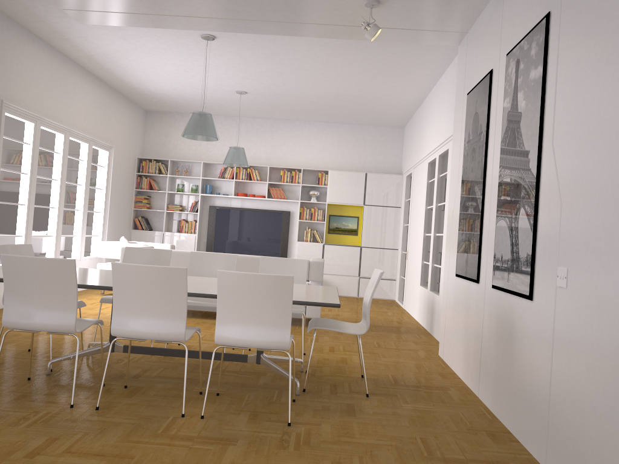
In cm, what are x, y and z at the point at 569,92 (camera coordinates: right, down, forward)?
(143, -70, 294)

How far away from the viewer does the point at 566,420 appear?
2.72 metres

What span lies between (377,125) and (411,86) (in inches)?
115

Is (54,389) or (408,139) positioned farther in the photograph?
(408,139)

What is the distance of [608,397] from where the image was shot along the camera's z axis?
2341mm

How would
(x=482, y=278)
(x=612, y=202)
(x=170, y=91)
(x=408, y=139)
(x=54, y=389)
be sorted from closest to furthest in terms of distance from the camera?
(x=612, y=202) < (x=54, y=389) < (x=482, y=278) < (x=170, y=91) < (x=408, y=139)

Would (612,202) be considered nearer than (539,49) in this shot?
Yes

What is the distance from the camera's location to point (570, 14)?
301 centimetres

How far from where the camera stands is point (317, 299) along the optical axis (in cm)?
380

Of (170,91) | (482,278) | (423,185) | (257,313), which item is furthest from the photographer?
(170,91)

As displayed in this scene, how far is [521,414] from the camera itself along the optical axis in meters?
3.30

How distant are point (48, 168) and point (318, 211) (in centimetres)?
501

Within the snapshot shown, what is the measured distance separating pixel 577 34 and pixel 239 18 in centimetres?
351

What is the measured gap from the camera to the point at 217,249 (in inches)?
429

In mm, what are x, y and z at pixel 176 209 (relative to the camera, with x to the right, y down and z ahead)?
(-2671, -218, 10789)

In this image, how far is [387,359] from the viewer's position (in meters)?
5.30

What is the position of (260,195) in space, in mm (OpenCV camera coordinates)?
(-986, -508, 10732)

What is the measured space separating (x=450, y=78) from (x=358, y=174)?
392 cm

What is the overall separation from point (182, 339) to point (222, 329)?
266 millimetres

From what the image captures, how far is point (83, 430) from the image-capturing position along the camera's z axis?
300 cm

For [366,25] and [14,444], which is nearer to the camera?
[14,444]

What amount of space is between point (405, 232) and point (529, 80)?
6.77 metres

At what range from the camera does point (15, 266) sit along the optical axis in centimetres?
333
